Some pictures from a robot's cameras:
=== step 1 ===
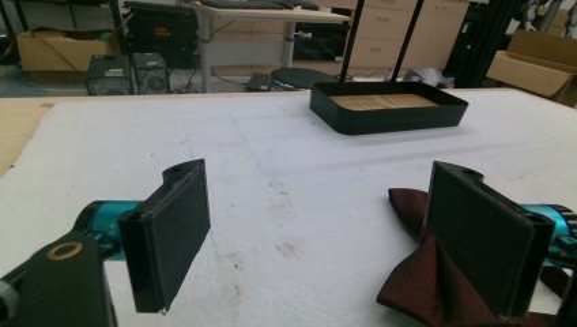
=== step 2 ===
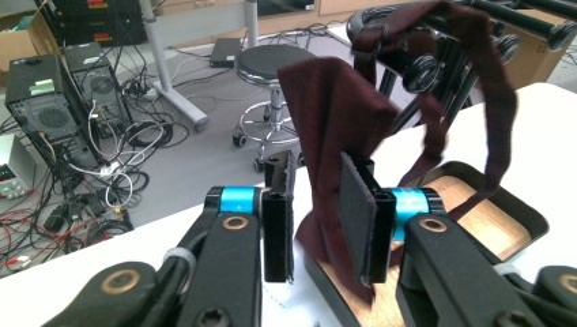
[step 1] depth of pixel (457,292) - 146mm
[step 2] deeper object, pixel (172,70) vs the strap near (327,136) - Pixel (172,70)
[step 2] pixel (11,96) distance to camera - 990mm
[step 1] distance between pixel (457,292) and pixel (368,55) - 3071mm
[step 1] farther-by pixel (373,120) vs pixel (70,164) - 100mm
